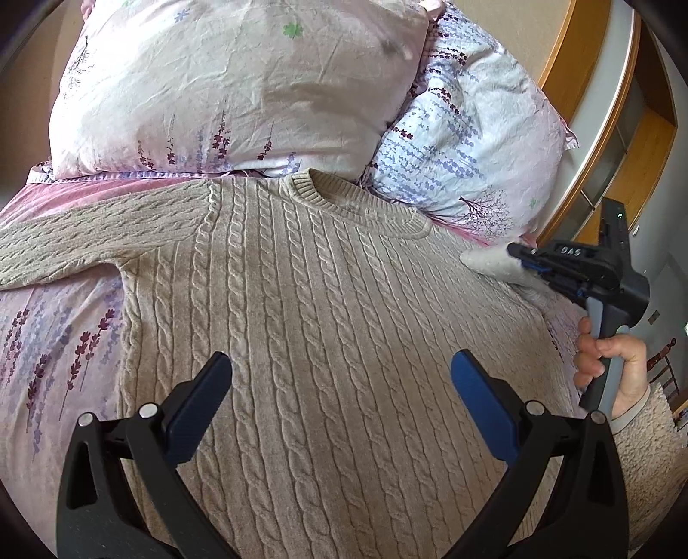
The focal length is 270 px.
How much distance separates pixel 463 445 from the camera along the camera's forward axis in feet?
0.51

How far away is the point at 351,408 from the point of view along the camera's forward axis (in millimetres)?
154

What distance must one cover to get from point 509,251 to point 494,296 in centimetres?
7.6

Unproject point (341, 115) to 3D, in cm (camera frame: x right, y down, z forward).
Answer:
(-0.2, -20.7, 28.6)

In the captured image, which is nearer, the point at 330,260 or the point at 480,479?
the point at 480,479

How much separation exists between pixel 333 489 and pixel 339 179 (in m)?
0.34

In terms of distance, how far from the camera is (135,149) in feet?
0.68

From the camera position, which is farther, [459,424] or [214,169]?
[214,169]

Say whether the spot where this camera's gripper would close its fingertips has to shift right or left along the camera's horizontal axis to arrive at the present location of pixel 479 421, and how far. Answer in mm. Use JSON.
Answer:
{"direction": "right", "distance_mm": 50}

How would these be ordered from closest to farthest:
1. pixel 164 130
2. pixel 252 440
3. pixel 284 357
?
pixel 252 440 < pixel 284 357 < pixel 164 130

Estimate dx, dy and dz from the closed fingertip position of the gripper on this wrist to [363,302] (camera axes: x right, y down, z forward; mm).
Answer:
(18, -16, 99)

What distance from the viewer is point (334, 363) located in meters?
0.17

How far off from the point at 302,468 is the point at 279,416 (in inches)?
1.31

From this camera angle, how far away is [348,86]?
0.26 metres

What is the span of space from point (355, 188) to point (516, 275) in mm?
258

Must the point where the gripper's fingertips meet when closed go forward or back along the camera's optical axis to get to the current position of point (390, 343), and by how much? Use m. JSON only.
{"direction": "forward", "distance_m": 0.076}

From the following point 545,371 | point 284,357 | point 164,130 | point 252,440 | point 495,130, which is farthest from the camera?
point 495,130

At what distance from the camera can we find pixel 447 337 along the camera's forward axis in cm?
23.5

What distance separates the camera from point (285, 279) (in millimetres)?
215

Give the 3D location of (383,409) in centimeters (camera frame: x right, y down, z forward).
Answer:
(2.7, 8.6, 16.1)

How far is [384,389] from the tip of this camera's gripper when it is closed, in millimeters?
66

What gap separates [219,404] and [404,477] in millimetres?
122

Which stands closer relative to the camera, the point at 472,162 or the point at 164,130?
the point at 164,130

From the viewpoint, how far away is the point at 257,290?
7.60 inches

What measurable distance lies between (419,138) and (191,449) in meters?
0.40

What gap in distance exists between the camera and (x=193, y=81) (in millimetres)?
186

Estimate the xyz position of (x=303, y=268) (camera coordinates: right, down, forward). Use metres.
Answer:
(-0.035, -0.011, 0.236)
